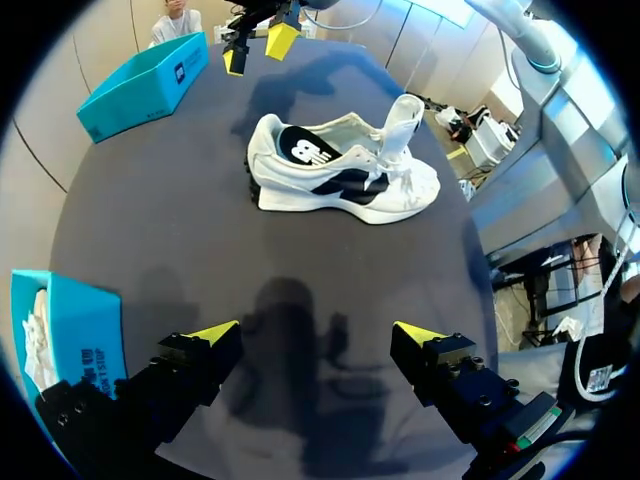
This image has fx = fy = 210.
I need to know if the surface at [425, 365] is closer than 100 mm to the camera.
Yes
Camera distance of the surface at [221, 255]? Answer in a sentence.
In camera coordinates, the surface at [221, 255] has a depth of 256 mm.
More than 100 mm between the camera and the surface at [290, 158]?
Yes
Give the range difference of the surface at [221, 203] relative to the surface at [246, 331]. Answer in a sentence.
The surface at [221, 203] is more remote from the camera than the surface at [246, 331] by 50 mm.
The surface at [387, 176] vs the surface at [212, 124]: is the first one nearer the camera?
Yes
